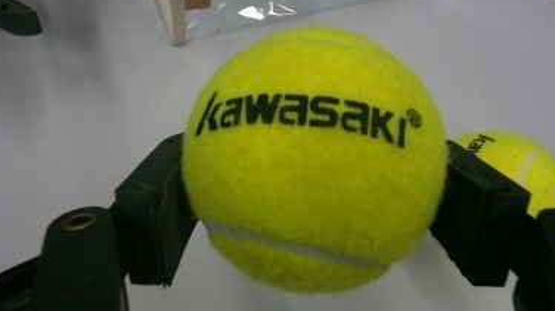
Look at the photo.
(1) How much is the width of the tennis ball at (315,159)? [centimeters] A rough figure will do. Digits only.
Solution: 6
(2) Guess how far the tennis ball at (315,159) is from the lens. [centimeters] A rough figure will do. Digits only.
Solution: 6
